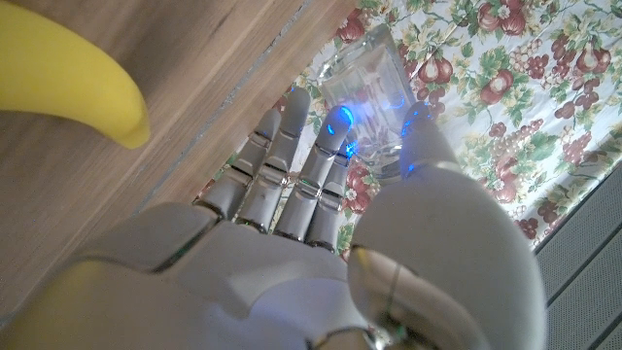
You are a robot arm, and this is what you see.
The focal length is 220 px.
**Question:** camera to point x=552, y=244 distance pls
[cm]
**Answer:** Maybe 120.4 cm.

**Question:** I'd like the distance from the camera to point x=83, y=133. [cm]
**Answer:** It's about 15.6 cm away.

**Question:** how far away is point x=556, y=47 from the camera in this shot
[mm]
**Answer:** Estimated at 575 mm.

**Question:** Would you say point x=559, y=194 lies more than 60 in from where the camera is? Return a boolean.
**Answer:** False

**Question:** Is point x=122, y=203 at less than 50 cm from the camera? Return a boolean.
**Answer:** True

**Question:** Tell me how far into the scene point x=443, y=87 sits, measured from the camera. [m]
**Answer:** Its depth is about 0.579 m.

